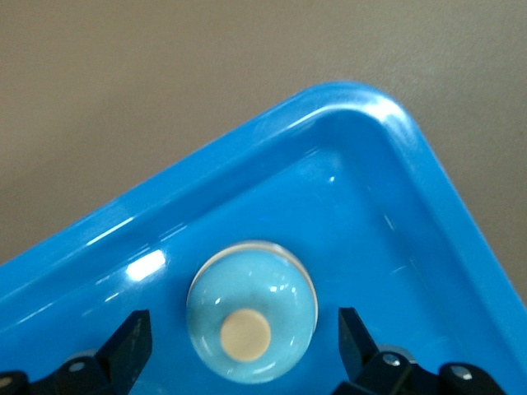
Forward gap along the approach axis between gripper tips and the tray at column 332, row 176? 0.9 cm
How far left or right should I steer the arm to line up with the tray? right: 4.5 cm
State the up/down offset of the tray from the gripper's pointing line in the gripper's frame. up: 7.1 cm
